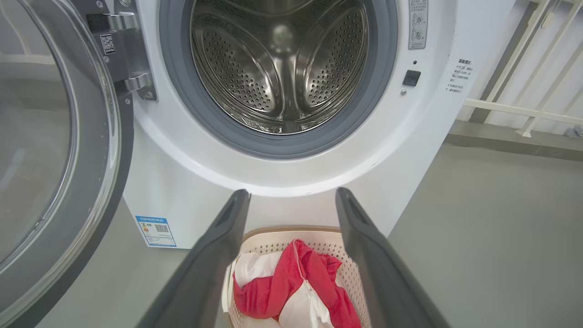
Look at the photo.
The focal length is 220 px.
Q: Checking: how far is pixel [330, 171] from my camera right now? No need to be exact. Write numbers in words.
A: Forty-six centimetres
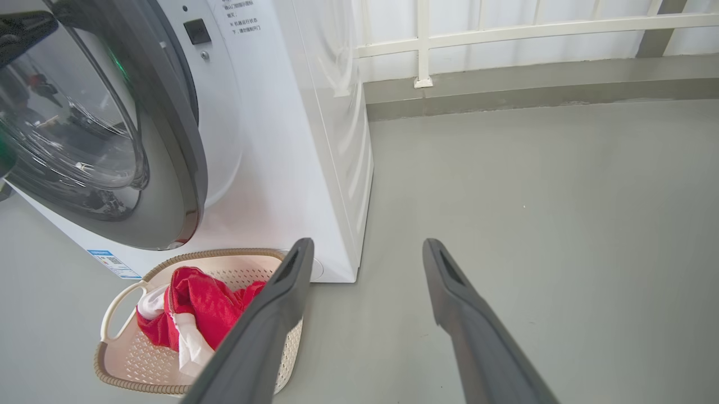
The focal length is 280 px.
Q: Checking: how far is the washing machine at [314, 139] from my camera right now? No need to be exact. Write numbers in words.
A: Thirty-five centimetres
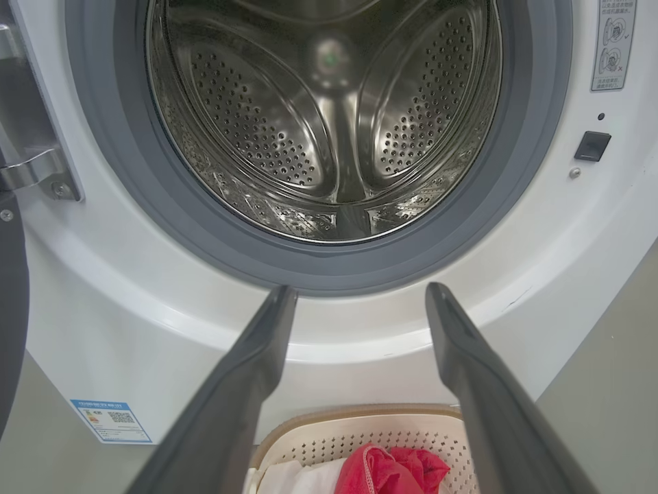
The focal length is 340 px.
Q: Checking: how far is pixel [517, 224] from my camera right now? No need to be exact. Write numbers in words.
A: Twenty-nine centimetres
